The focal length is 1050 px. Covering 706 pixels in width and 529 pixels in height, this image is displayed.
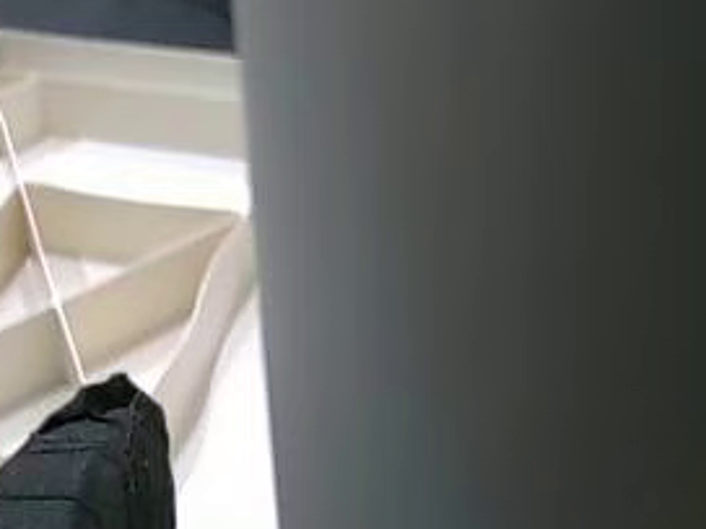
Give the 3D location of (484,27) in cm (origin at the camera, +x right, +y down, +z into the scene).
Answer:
(0.5, -0.9, 4.1)

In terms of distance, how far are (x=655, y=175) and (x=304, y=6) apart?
0.68 inches

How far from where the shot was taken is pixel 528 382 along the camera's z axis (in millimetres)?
48

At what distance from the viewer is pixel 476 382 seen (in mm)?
49

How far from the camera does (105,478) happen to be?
7.9 centimetres

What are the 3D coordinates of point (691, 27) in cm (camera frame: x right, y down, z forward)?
(1.2, -0.8, 3.9)

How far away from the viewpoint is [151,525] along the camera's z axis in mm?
86

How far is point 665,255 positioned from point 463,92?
0.01m

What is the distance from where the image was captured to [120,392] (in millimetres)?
98

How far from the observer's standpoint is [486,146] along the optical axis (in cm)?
4.3

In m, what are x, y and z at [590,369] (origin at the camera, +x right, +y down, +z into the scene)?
(0.011, 0.005, 0.046)

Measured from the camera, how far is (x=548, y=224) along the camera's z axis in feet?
0.14

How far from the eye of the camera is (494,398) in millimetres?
49

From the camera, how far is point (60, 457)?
8.3 cm
